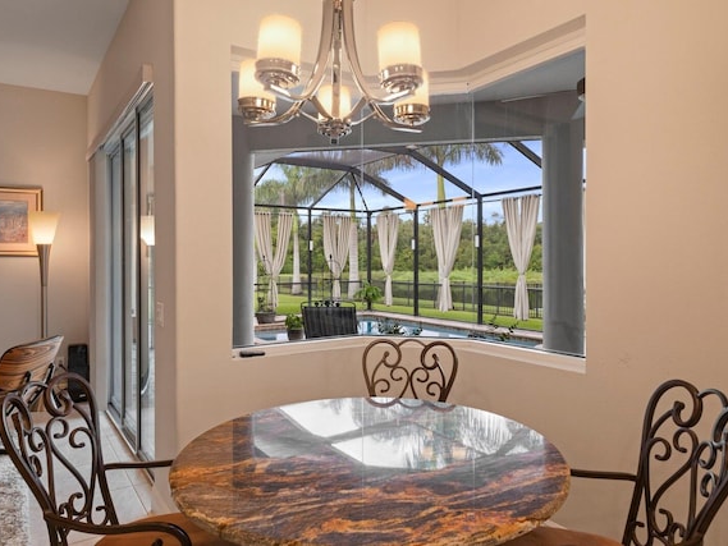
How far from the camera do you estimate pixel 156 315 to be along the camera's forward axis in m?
2.64

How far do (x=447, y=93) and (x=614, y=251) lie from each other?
4.82 ft

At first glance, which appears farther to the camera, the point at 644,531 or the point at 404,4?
the point at 404,4

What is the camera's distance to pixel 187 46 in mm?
2349

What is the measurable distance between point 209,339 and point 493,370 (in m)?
1.51

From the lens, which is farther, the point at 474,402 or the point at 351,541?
the point at 474,402

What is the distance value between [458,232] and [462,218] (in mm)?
90

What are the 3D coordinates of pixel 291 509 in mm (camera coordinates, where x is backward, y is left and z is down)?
(-1164, 172, 559)

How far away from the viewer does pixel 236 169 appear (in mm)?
2639

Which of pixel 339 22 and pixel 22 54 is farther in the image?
pixel 22 54

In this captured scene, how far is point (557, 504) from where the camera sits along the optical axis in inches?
47.1

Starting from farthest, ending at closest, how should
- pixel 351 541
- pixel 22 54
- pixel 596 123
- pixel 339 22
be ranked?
1. pixel 22 54
2. pixel 596 123
3. pixel 339 22
4. pixel 351 541

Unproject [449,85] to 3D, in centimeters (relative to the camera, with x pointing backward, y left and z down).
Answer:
(-299, -52, -114)

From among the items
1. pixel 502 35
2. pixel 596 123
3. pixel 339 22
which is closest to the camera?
pixel 339 22

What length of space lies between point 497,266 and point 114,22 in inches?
125

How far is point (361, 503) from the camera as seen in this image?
1192 mm

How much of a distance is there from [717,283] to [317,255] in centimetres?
202

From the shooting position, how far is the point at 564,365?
2.43 m

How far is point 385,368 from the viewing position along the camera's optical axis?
9.73ft

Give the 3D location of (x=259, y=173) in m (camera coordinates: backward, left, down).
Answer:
(-2.79, 0.59, -0.56)

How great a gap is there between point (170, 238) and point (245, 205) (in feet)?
1.52

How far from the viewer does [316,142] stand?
2.97 metres

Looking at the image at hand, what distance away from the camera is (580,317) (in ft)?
8.05
